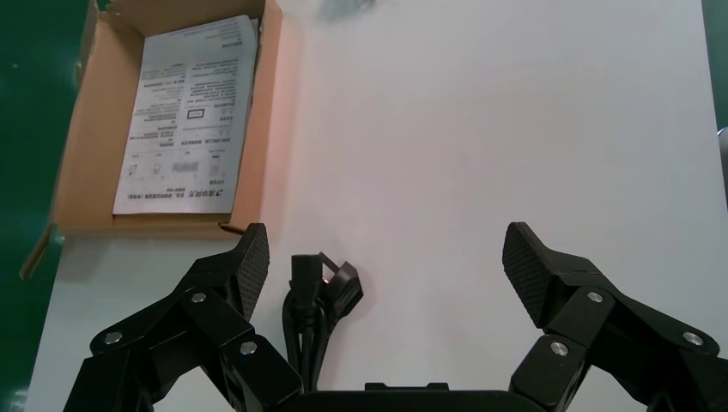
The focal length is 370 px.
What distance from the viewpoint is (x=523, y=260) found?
138 millimetres

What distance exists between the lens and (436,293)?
0.294m

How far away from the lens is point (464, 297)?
289mm

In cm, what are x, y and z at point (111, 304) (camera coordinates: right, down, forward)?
(-24.7, 9.1, 36.0)

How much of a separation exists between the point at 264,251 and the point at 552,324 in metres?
0.108

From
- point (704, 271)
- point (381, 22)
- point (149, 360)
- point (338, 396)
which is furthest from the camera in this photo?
point (381, 22)

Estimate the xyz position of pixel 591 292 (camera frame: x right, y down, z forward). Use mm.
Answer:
(64, 23, 105)

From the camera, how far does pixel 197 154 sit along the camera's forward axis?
36.6 centimetres

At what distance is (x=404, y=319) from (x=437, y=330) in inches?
1.04

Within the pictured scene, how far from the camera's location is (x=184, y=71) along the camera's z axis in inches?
15.32

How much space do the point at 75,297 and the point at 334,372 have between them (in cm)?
27.8

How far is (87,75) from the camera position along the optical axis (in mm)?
359

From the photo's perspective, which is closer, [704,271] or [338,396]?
[338,396]

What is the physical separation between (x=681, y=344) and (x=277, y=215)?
294 millimetres

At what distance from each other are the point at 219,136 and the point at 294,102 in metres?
0.081

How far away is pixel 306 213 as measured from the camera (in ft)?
1.086

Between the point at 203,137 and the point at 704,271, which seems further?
the point at 203,137

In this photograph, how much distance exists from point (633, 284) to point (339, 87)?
11.19 inches

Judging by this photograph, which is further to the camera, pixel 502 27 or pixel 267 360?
pixel 502 27

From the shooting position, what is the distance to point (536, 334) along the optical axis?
27.3cm

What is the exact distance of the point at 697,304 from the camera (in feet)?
0.834

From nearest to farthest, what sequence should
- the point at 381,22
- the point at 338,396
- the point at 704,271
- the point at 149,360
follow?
the point at 338,396, the point at 149,360, the point at 704,271, the point at 381,22

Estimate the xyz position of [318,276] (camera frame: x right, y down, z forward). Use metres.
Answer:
(-0.035, 0.049, 0.278)
